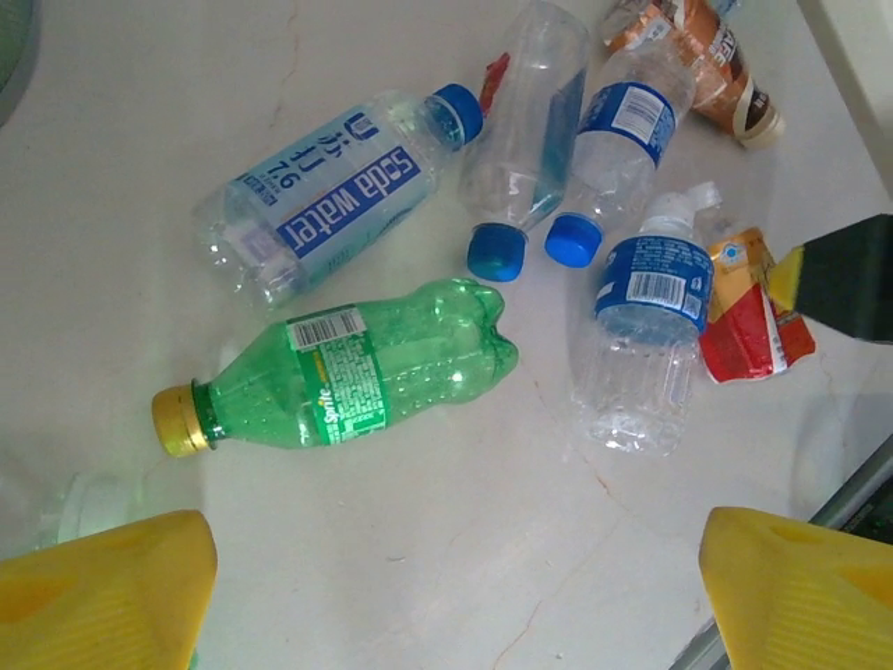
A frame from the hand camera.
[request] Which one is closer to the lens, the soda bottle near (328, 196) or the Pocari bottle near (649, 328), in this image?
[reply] soda bottle
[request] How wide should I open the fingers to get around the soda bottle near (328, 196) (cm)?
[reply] 5.4
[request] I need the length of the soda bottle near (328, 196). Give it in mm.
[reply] 163
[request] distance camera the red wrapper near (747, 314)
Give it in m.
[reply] 0.340
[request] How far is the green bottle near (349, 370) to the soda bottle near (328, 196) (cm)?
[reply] 7.7
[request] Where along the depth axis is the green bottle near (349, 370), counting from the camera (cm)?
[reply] 22.8
